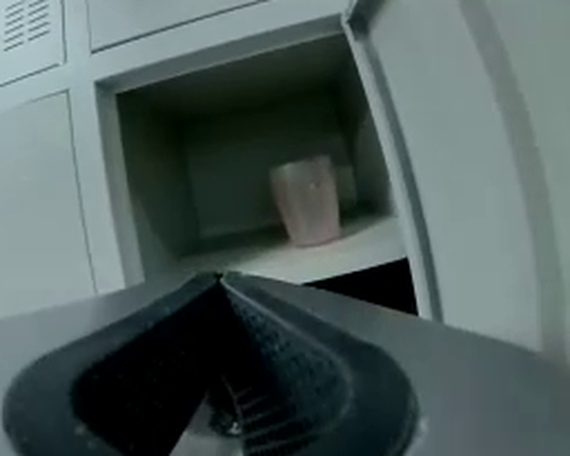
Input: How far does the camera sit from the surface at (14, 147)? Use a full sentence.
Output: The z-distance from the camera to the surface at (14, 147) is 266 mm.
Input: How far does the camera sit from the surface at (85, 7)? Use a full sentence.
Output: The surface at (85, 7) appears at a camera distance of 246 mm.
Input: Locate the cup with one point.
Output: (306, 199)
